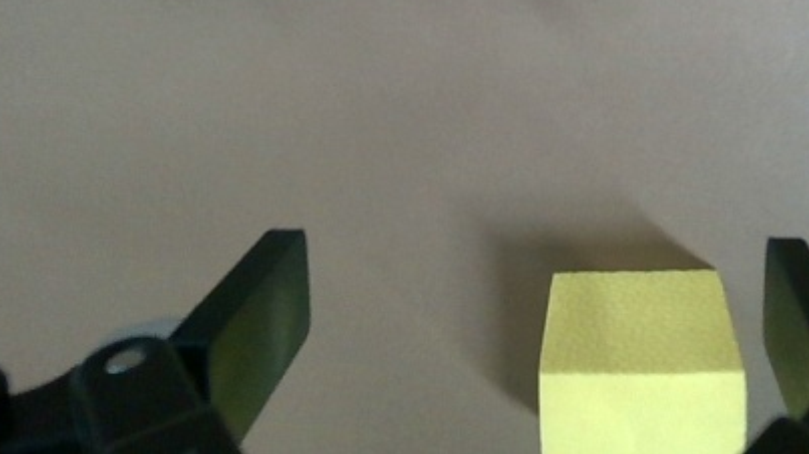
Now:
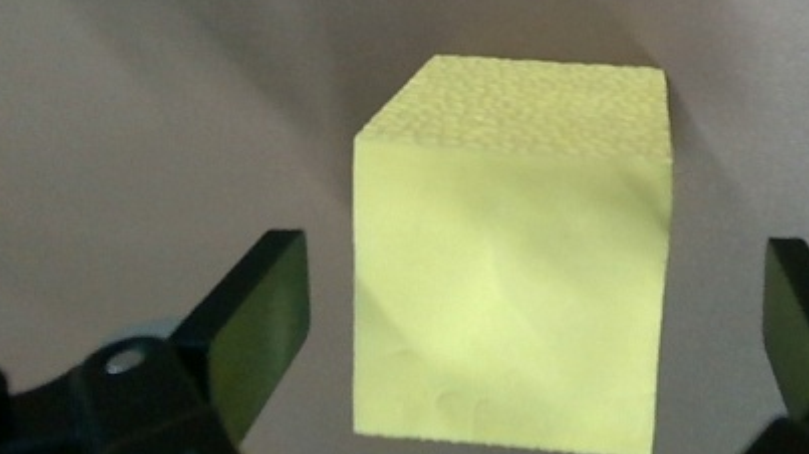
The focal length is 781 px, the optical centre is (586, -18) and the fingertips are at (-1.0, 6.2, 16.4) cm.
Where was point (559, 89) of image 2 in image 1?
[652, 302]
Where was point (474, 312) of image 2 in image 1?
out of view
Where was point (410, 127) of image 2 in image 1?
[570, 358]
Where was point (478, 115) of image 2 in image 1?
[608, 339]
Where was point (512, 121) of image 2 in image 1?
[632, 342]
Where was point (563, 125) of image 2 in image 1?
[666, 342]
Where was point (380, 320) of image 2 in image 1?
out of view
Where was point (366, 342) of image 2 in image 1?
out of view
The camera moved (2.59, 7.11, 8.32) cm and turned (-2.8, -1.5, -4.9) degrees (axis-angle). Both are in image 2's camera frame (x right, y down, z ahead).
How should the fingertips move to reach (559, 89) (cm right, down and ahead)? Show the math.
Match in image 1: (652, 302)
Lens distortion: small
Corrected for the turn = (652, 302) rotated by (2.8, 1.5, 4.9) degrees = (646, 264)
Disparity in y = 264 − 89 = 175 px
Pixels from centre = 264 − (-18) = 282 px
Depth = (focal length × move down − pixels from centre × move ahead) / disparity = (781 × 7.11 − 282 × 8.32) / 175 = (5552.91 − 2346.24) / 175 = 3206.67 / 175 = 18.3 cm
Right of the camera = (x − centre x) × depth / focal length = (559 − 586) × 18.3 / 781 = -0.6 cm
Down from the camera = (y − centre y) × depth / focal length = (89 − (-18)) × 18.3 / 781 = 2.5 cm
From the fingertips = (right, down, depth) − fingertips = (-0.6, 2.5, 18.3) − (-1.0, 6.2, 16.4) = (0.4, -3.7, 1.9) cm
Would the fingertips close on that exact spot? no
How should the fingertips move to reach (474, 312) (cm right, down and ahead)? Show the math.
Match in image 1: out of view, so can't triangulate
Estimated depth ≈ 14.6 cm
Right of the camera = (x − centre x) × depth / focal length = (474 − 586) × 14.6 / 781 = -2.1 cm
Down from the camera = (y − centre y) × depth / focal length = (312 − (-18)) × 14.6 / 781 = 6.2 cm
From the fingertips = (right, down, depth) − fingertips = (-2.1, 6.2, 14.6) − (-1.0, 6.2, 16.4) = (-1.1, 0.0, -1.8) cm
Would the fingertips close on that exact spot? yes
